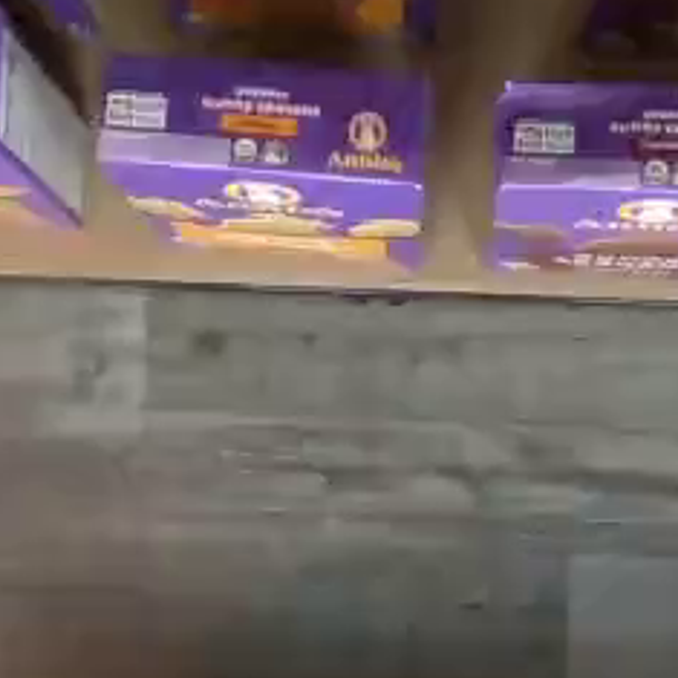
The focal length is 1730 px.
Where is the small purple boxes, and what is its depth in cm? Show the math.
Location: (263, 163)
Endpoints: (102, 139), (422, 158)
Apparent size = √((422 - 102)² + (158 - 139)²) = 321 px
Actual size ≈ 13.4 cm
Depth = focal length × actual size / apparent size = 1730 × 13.4 / 321 = 72.2 cm
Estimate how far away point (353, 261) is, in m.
0.91
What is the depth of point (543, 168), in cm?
72.6
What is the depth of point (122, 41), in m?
0.92
